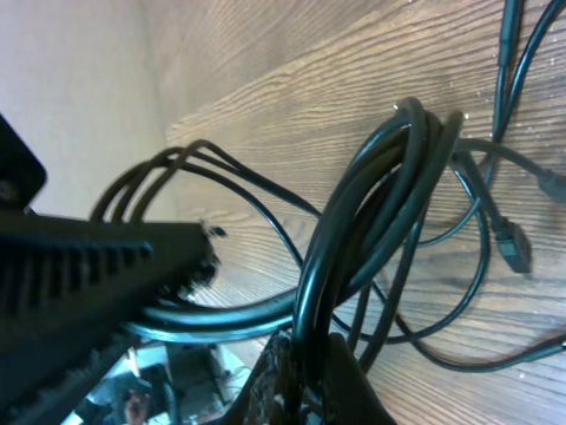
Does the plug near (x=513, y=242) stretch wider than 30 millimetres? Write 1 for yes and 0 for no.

0

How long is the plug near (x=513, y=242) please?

~31 millimetres

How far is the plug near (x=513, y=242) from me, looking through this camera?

~217 millimetres

